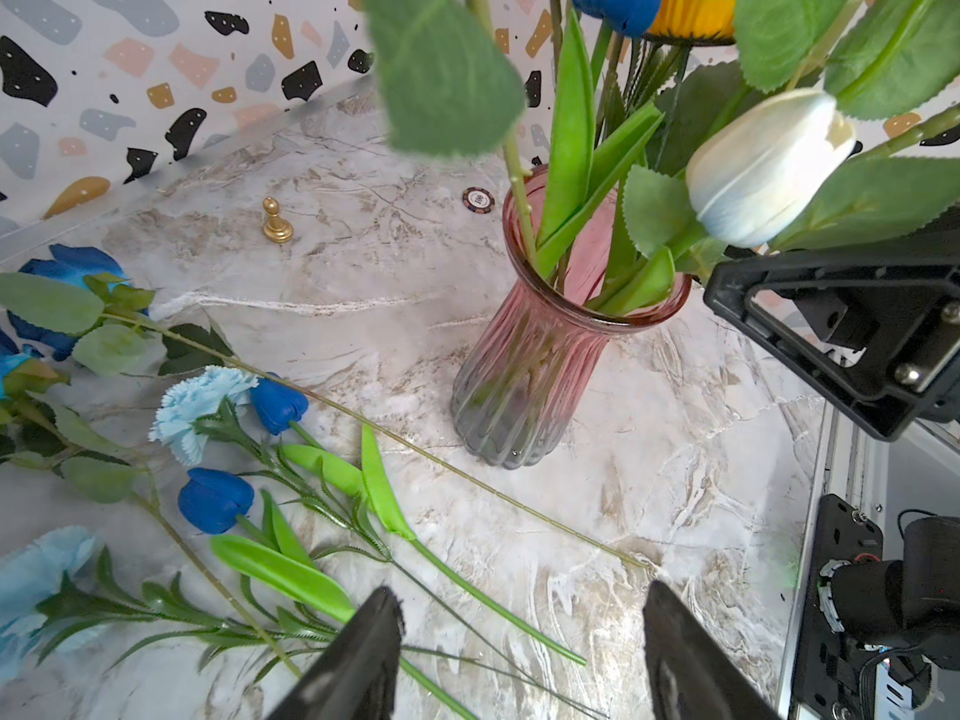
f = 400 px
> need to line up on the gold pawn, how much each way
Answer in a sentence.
Move 0.238m to the left and 0.036m up.
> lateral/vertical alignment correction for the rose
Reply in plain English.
0.313m to the left and 0.024m up to line up with the rose.
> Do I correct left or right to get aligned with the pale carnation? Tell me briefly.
My answer: left.
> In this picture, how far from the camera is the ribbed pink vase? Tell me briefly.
About 0.258m from the camera.
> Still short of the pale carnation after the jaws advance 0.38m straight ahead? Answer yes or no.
No
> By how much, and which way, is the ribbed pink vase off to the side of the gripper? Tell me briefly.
From here, 0.007m to the right.
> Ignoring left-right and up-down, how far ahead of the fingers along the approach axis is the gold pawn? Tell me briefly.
Still 0.350m.
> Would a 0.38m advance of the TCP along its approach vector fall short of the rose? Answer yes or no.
No
